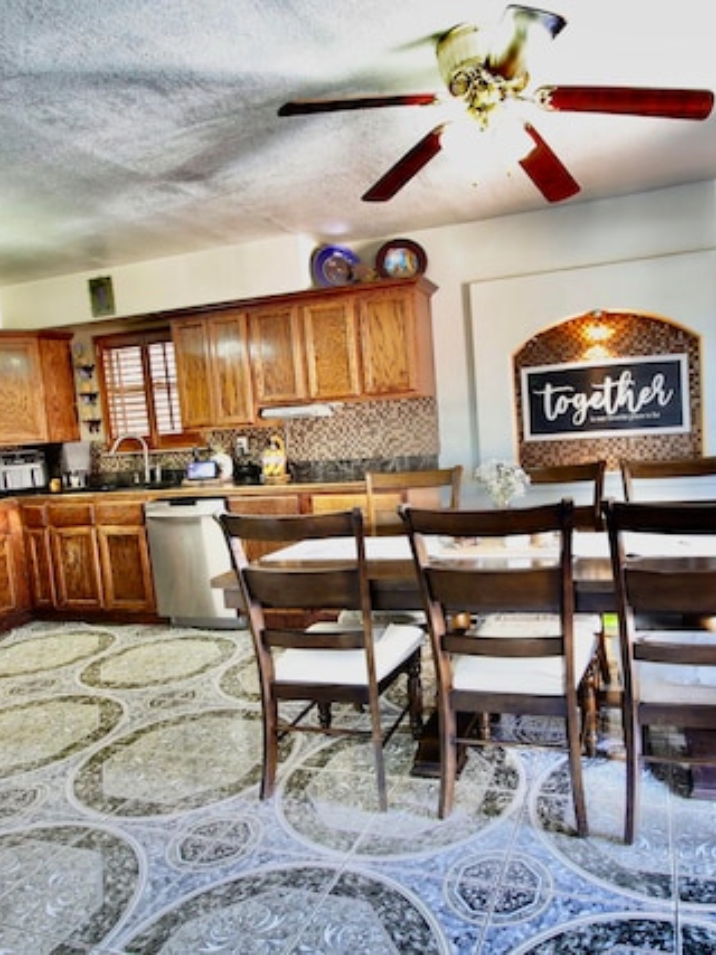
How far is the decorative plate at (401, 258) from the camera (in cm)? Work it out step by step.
Edges: (375, 259), (428, 259)
True size ≈ 35.5 cm
Size in the image = 428 − 375 = 53 px
Focal length ≈ 650 px
Distance = focal length × true size / size in the image = 650 × 35.5 / 53 = 435.4 cm
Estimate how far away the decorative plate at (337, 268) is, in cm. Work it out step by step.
Edges: (310, 263), (359, 263)
True size ≈ 33.4 cm
Size in the image = 359 − 310 = 49 px
Distance = focal length × true size / size in the image = 650 × 33.4 / 49 = 443.1 cm
